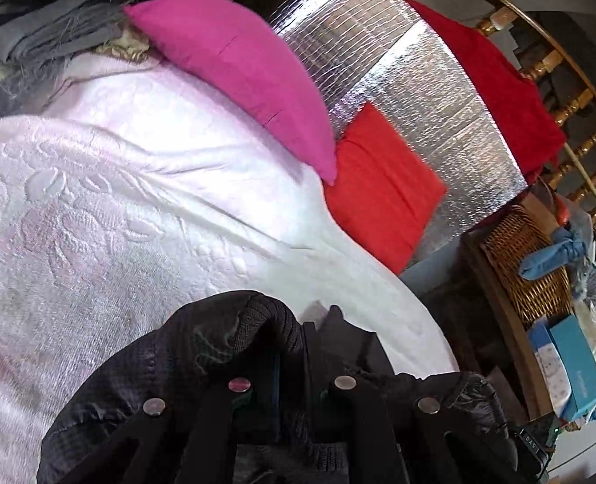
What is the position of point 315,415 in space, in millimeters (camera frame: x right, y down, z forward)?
(6, 50, 67)

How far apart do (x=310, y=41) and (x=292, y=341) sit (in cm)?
80.9

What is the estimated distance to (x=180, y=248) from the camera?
0.26 m

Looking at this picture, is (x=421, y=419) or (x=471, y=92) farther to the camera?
(x=471, y=92)

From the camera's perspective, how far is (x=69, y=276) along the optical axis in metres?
0.15

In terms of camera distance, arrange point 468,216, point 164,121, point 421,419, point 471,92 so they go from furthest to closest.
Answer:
point 468,216 → point 471,92 → point 164,121 → point 421,419

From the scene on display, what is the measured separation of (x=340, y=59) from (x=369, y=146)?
0.918 ft

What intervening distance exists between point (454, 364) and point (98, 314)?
868 mm

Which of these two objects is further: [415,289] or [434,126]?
[415,289]

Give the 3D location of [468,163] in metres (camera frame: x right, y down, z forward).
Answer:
(0.592, -0.281, 0.789)

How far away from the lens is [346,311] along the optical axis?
397mm

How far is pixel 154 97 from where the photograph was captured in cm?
29.6

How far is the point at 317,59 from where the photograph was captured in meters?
0.66

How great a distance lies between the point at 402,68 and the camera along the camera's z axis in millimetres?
648

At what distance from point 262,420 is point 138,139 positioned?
0.35 metres

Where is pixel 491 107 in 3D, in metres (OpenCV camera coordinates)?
(0.644, -0.459, 0.655)

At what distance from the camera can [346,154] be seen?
682 millimetres

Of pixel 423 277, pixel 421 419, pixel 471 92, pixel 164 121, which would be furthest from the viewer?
pixel 423 277

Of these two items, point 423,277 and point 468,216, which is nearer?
point 468,216

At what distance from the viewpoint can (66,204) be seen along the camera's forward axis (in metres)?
0.18

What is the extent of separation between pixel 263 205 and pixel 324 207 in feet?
0.57

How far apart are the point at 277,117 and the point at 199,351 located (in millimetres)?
325

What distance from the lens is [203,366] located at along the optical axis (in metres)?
0.09
